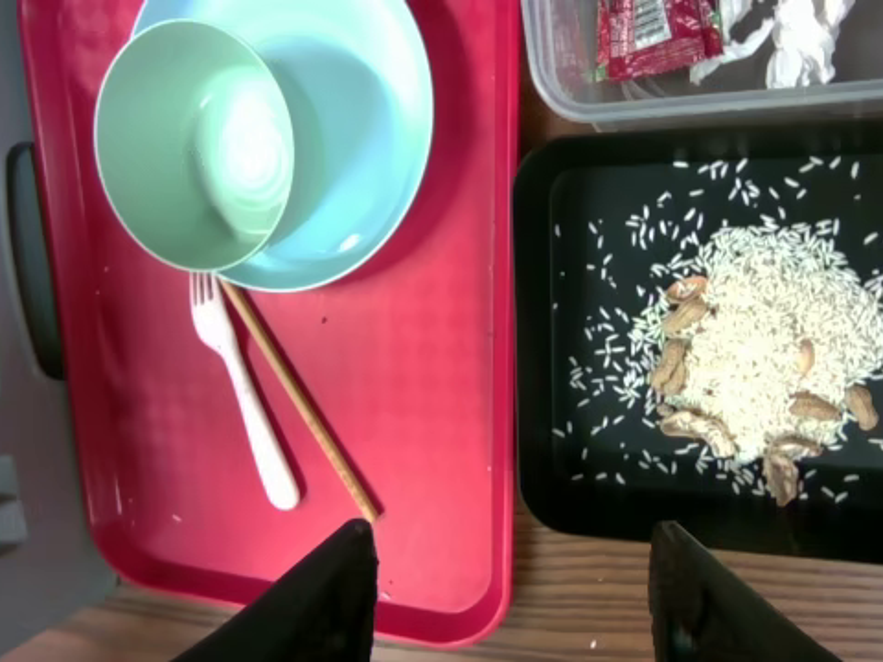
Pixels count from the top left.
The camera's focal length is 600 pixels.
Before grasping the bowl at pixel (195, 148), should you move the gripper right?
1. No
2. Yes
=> 1. No
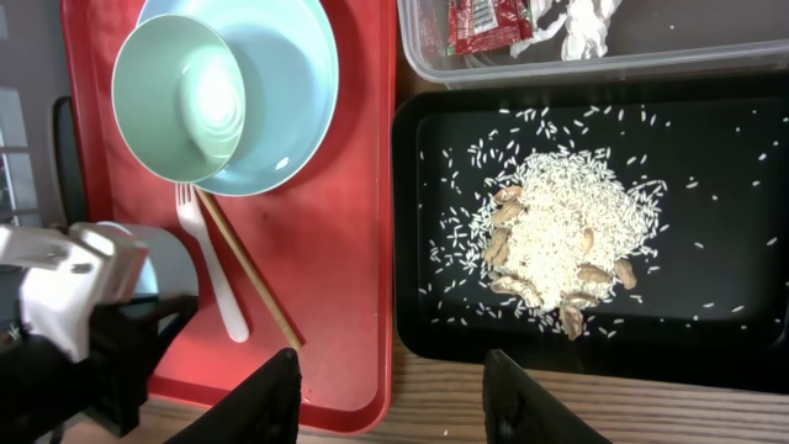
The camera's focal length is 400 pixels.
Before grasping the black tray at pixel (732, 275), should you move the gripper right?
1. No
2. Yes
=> 2. Yes
